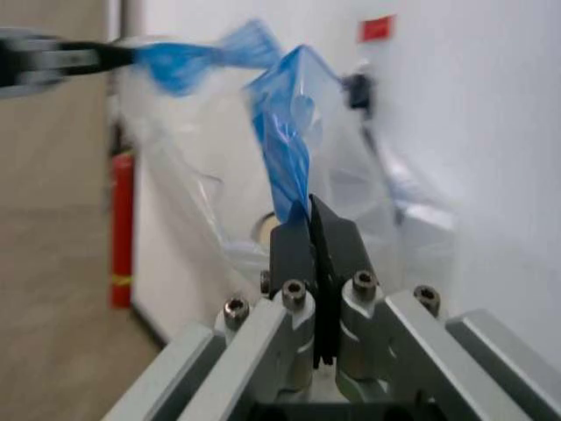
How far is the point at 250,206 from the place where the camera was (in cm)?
61.2

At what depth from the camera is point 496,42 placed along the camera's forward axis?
33.6 centimetres

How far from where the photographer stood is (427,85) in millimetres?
385

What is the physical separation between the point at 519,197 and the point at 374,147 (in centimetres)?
17.8

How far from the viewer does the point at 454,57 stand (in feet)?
1.193

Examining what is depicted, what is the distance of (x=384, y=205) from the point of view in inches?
15.92

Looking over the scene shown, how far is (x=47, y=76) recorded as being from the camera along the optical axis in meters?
0.228

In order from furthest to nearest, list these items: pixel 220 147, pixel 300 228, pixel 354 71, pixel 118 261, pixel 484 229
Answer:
pixel 118 261, pixel 220 147, pixel 354 71, pixel 484 229, pixel 300 228

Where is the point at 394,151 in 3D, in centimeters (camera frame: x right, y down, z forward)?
(17.3, -6.8, 41.3)

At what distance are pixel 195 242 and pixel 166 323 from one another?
10.11 inches

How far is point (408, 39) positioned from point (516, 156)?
0.585 ft

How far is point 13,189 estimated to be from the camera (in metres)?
1.700

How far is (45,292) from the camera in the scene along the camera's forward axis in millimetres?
1051

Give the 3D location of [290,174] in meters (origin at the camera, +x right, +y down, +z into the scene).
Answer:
(0.007, -0.013, 0.134)

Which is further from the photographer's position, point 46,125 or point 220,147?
point 46,125

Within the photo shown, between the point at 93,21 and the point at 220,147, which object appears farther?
the point at 93,21

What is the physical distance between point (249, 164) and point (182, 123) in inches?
10.88

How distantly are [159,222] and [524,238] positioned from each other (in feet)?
2.775

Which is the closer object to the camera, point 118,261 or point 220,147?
point 220,147

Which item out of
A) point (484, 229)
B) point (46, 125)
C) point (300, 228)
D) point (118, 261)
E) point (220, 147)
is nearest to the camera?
point (300, 228)

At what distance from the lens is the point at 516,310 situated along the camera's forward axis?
333 mm

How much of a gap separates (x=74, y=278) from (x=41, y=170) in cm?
97.8

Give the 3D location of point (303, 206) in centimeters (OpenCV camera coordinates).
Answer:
(1.2, -0.2, 13.0)
